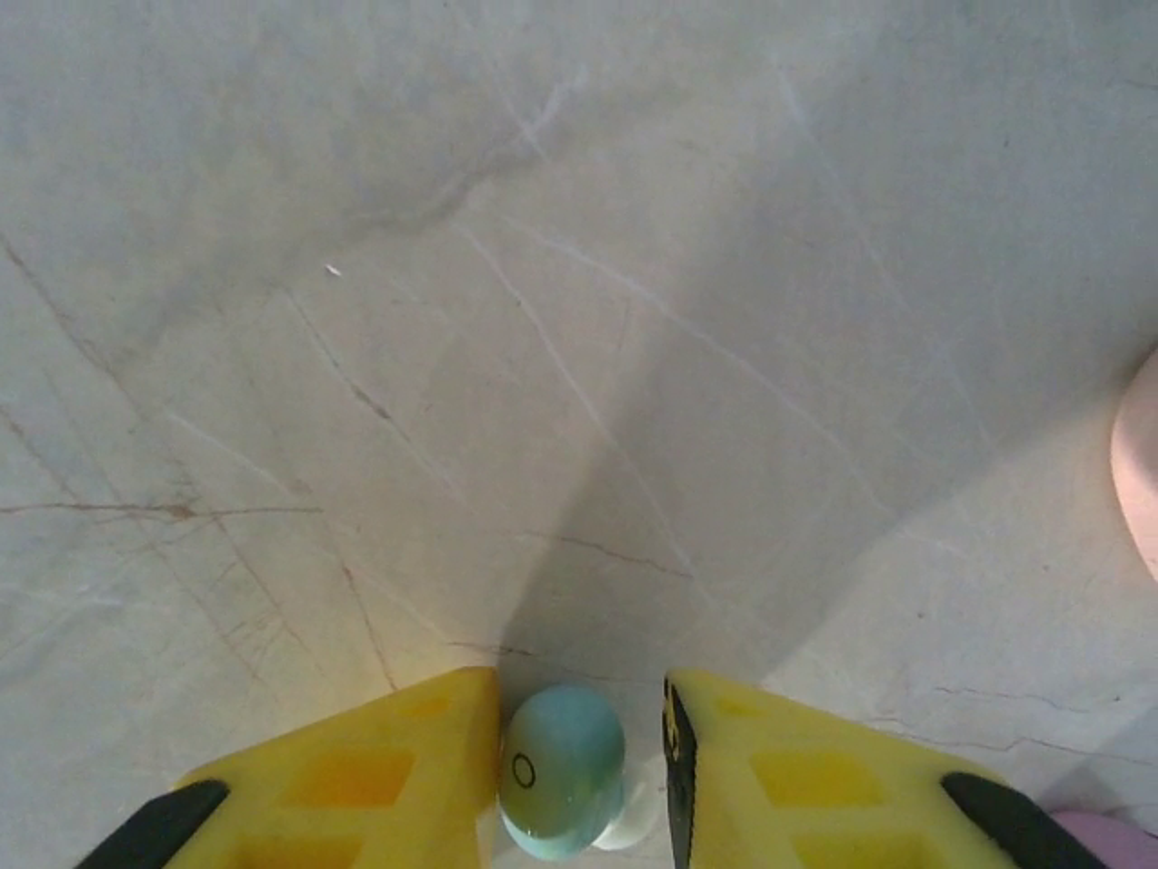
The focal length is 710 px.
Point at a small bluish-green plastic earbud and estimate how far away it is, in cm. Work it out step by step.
Position in the image: (558, 770)
Endpoints: (500, 772), (623, 772)
Size in the image = 623 − 500 = 123 px
Physical size ≈ 1.5 cm
Depth = focal length × physical size ÷ size in the image = 710 × 1.5 ÷ 123 = 8.7 cm
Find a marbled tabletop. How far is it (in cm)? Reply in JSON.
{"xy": [579, 272], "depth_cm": 7.9}
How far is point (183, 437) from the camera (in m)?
0.074
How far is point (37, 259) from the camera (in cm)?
6.6
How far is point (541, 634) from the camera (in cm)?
9.3
